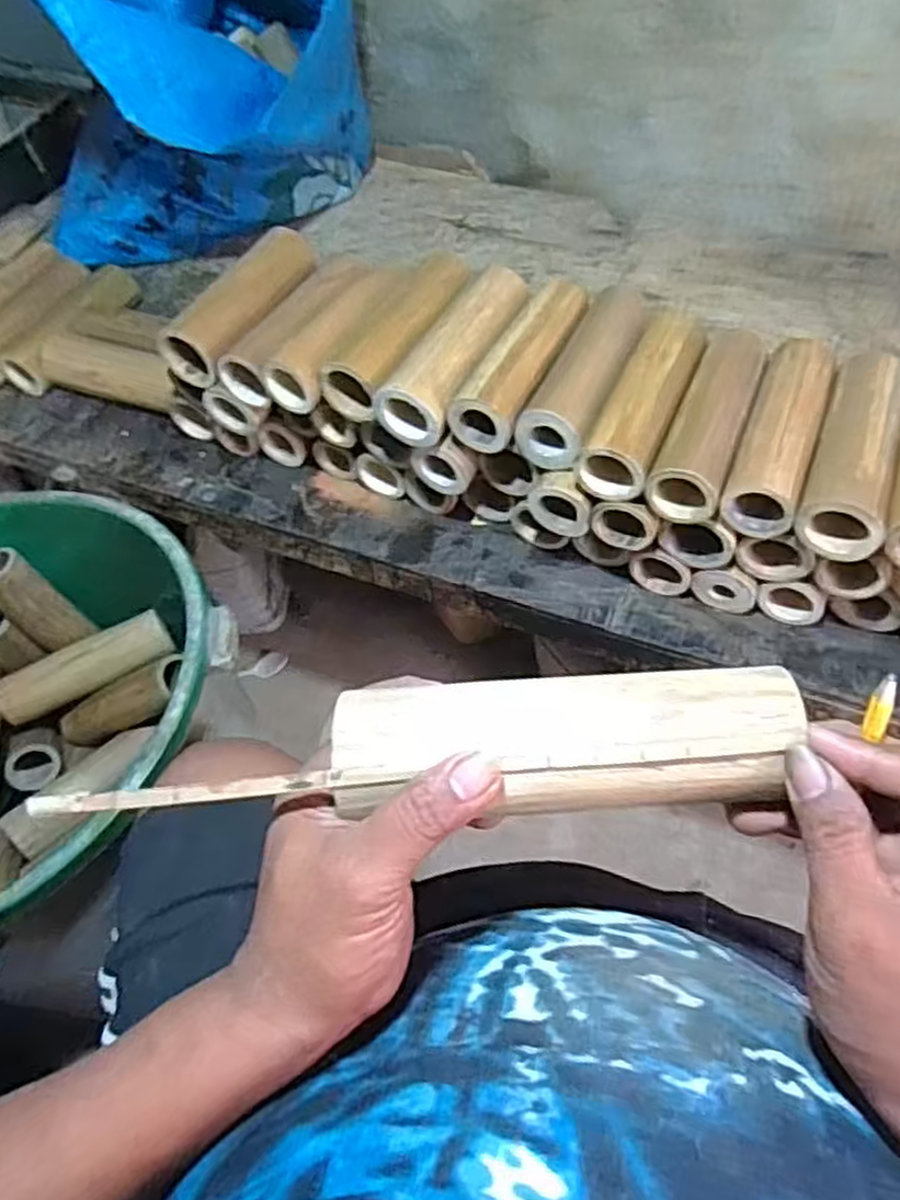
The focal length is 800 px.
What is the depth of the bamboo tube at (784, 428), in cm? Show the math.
Endpoints: (807, 340), (748, 539)
Physical size ~ 15.8 cm
Apparent size = sqrt((807 - 748)**2 + (539 - 340)**2) = 208 px
Distance = focal length * physical size / apparent size = 800 * 15.8 / 208 = 60.8 cm
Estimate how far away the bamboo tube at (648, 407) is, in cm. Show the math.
Endpoints: (680, 314), (599, 501)
Physical size ~ 16.0 cm
Apparent size = sqrt((680 - 599)**2 + (501 - 314)**2) = 204 px
Distance = focal length * physical size / apparent size = 800 * 16.0 / 204 = 62.7 cm
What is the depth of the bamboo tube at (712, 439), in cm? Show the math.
Endpoints: (737, 329), (673, 523)
Physical size ~ 15.9 cm
Apparent size = sqrt((737 - 673)**2 + (523 - 329)**2) = 204 px
Distance = focal length * physical size / apparent size = 800 * 15.9 / 204 = 62.4 cm
